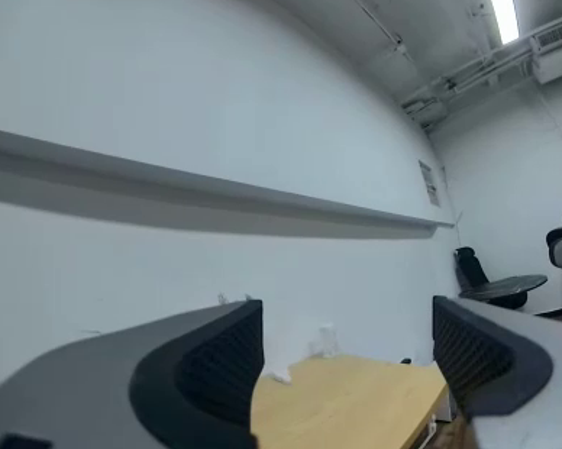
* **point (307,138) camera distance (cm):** 111.6
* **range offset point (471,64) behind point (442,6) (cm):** 40.5
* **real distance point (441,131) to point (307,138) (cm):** 296.5
